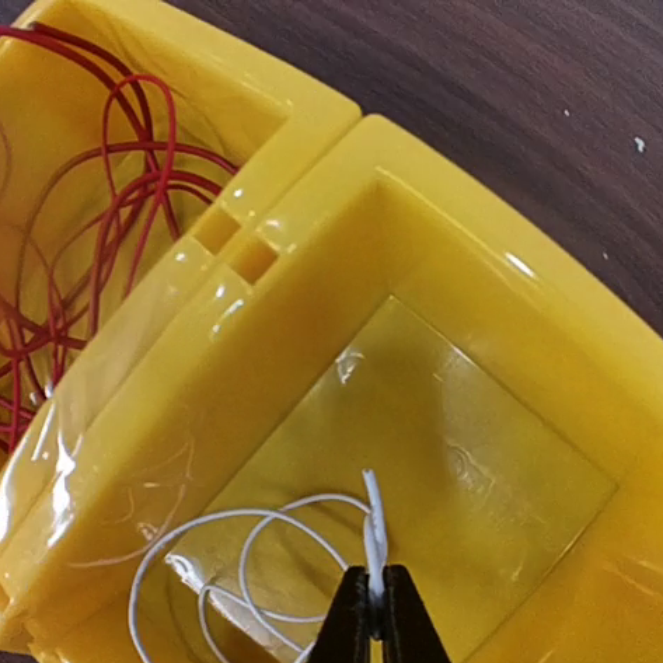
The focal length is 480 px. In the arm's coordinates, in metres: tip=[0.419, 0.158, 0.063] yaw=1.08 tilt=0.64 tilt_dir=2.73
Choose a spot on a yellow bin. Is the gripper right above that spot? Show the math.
Yellow bin: pixel (338, 374)
Spot straight below the gripper: (376, 588)
Offset right in the image ≈ -0.013 m
Offset up in the image ≈ 0.053 m
Image right, in the arm's axes = (cos(yaw), sin(yaw)) = (cos(1.08), sin(1.08)) = (0.471, 0.882)
Image up, in the arm's axes = (-sin(yaw), cos(yaw)) = (-0.882, 0.471)
Move = offset right * image right + offset up * image up = -0.013 * (0.471, 0.882) + 0.053 * (-0.882, 0.471) = (-0.053, 0.013) m
New position = tip + move = (0.419, 0.158) + (-0.053, 0.013) = (0.366, 0.171) m
Distance to move = sqrt((-0.053)^2 + 0.013^2) = 0.055 m
Lined up (within 0.02 m)? 0.055 >= 0.02, so no
